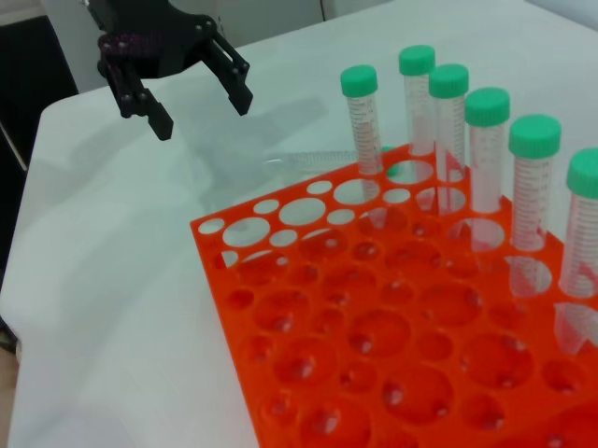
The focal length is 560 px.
**The rack at (279, 373) vs the spot at (173, 237): is the first one farther from the camera? Answer yes or no.**
No

**Camera distance of the spot at (314, 370)?**
Approx. 267 mm

**Okay, how far behind the spot at (299, 380) does the spot at (55, 66) sit?**
Approx. 1048 mm

**farther from camera: the spot at (282, 97) than the spot at (128, 419)? Answer yes or no.**
Yes

**Next, the distance between the spot at (55, 66) and the rack at (279, 373).**
Approx. 1263 mm

**From this vantage point, how far off is the spot at (285, 276)?**
Approx. 301 mm

